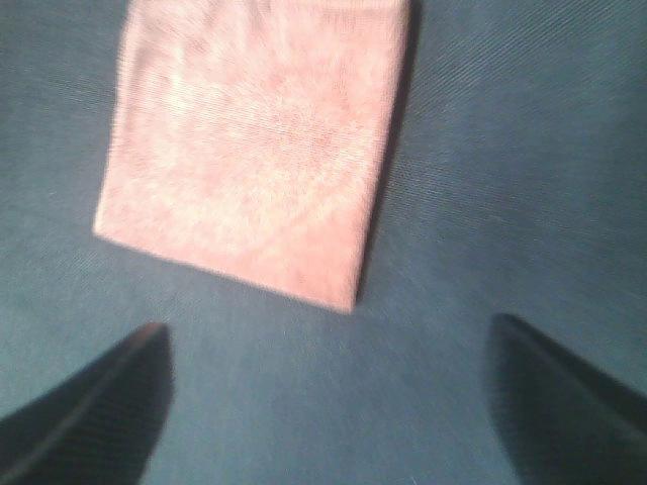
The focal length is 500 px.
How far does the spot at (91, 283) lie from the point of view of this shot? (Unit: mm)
339

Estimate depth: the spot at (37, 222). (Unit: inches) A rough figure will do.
14

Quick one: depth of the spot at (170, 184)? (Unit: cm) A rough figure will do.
30

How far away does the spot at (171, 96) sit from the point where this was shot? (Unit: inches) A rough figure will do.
12

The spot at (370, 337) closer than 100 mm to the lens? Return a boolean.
False

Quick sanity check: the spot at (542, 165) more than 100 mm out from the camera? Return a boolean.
True

